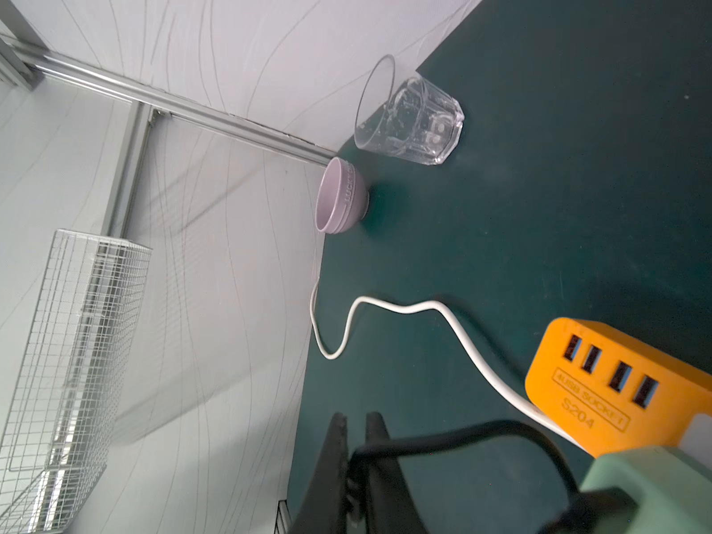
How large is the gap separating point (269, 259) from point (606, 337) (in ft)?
2.00

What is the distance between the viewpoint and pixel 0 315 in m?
0.48

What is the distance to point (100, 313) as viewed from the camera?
52.6 cm

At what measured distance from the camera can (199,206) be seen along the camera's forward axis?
2.019 ft

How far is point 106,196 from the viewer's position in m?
0.54

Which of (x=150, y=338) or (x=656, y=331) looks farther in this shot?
(x=150, y=338)

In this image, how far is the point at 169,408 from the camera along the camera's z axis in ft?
1.91

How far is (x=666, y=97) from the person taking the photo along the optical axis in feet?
0.54

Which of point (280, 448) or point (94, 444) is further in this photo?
point (280, 448)

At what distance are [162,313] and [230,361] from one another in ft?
0.53

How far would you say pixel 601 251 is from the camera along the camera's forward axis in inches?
7.07

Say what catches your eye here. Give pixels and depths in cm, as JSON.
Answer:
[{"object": "orange power strip", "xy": [637, 393], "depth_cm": 13.2}, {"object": "blurred green plug", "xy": [665, 481], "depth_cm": 8.8}]

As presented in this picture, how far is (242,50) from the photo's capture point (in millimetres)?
441

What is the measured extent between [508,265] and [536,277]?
0.02 meters

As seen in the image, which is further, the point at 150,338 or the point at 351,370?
the point at 150,338

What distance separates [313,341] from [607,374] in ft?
1.76

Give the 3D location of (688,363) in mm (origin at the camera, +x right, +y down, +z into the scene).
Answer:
(152, 41, 140)

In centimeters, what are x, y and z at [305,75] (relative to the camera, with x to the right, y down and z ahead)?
(-8.3, -29.0, 47.8)
